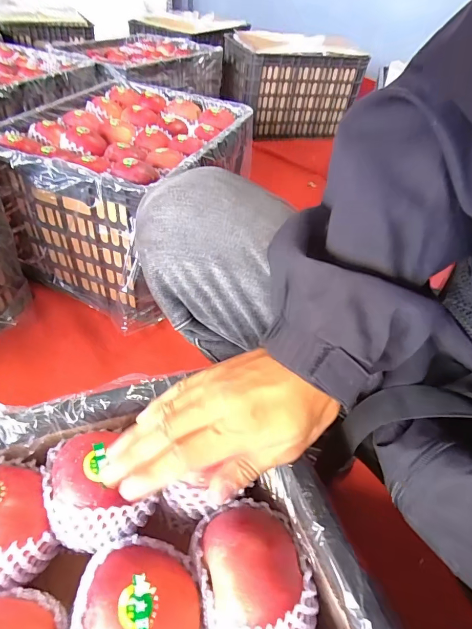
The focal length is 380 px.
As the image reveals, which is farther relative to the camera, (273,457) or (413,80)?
(413,80)

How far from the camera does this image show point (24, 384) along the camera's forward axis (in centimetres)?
67.2

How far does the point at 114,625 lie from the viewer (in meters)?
0.22

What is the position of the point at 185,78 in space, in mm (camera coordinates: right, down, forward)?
(-172, -777, 1281)

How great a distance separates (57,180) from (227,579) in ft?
1.96

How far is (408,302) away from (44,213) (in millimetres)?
659

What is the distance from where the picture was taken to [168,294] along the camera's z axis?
1.083ft

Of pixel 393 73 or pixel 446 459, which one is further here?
pixel 393 73

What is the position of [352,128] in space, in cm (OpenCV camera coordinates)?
(8.6, -13.9, 30.1)

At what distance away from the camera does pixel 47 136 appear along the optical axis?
0.72 metres

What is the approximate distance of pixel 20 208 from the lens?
0.69 meters

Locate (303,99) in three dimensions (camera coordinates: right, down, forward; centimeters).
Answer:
(26.5, -86.9, 161.1)

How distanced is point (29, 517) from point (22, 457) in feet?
0.20

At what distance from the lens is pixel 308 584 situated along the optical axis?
260mm

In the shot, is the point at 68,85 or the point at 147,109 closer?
the point at 147,109

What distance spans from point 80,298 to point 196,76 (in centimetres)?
94.8

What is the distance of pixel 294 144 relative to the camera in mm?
1586

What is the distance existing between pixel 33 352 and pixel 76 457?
51.6 cm

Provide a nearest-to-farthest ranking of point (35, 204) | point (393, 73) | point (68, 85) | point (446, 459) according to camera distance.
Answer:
point (446, 459) → point (35, 204) → point (68, 85) → point (393, 73)

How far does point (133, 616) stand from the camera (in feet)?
0.72

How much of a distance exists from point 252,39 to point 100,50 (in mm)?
630

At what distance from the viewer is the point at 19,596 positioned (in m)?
0.24

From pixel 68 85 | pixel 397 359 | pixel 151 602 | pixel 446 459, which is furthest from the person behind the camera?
pixel 68 85
